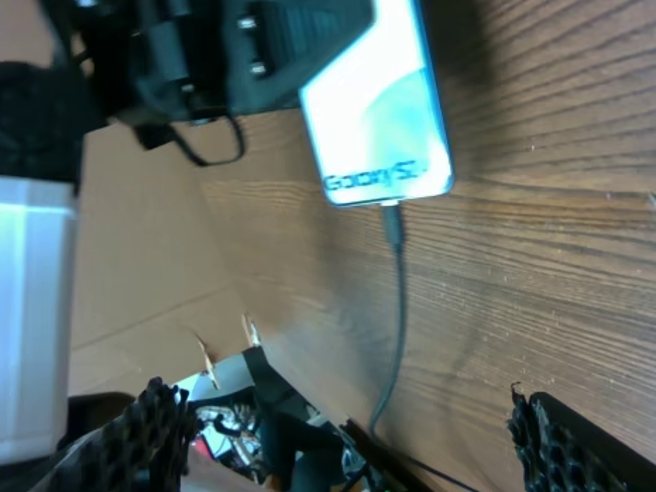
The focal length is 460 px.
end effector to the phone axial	6.2 inches
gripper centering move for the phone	0.1 inches right and 1.7 inches up
